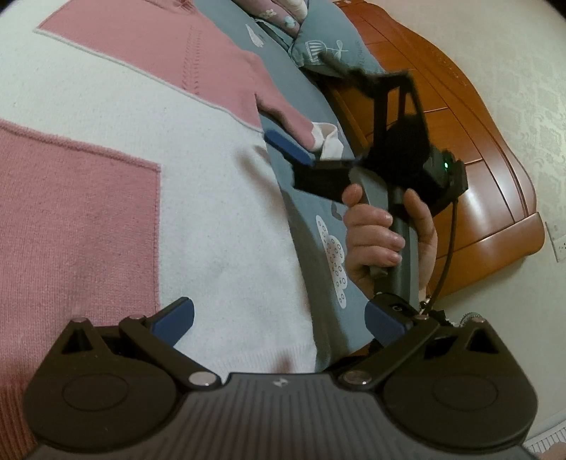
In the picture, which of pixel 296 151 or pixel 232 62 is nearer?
pixel 296 151

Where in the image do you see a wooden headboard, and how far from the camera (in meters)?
(460,134), 0.765 meters

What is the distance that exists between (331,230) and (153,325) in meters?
0.344

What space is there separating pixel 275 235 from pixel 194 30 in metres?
0.329

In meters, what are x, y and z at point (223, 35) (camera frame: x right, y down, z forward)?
(-0.097, -0.355, 0.351)

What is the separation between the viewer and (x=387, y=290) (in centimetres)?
18.7

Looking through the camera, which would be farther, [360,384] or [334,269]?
[334,269]

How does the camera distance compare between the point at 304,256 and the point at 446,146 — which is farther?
the point at 446,146

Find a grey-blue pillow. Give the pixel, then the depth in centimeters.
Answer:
[329, 46], 82.2 centimeters

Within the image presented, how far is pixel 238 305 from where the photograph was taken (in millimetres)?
183

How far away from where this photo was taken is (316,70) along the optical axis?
90.1 centimetres

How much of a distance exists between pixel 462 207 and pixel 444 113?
39.8cm

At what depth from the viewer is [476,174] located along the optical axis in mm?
720

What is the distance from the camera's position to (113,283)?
0.112 metres

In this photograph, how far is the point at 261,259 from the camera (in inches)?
8.70

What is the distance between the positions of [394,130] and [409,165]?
3.5cm

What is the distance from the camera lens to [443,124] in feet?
2.613

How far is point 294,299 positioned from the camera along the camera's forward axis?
0.236m

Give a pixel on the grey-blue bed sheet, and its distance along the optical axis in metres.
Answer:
(311, 219), 0.359 metres

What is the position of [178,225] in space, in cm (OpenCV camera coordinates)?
(-6.6, -0.9, 16.3)
